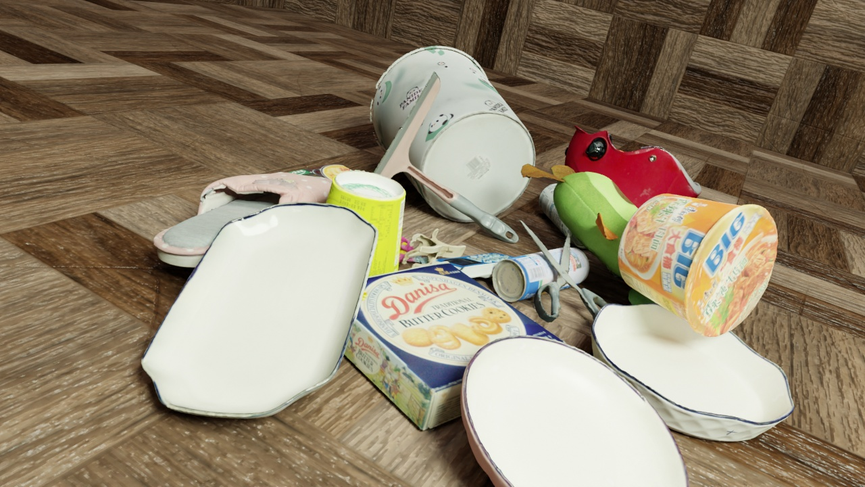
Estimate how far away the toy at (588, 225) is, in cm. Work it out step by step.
Edges: (522, 168), (618, 258)
True size ≈ 17.9 cm
Size in the image = √((618 − 522)² + (258 − 168)²) = 132 px
Focal length ≈ 620 px
Depth = focal length × true size ÷ size in the image = 620 × 17.9 ÷ 132 = 84.1 cm
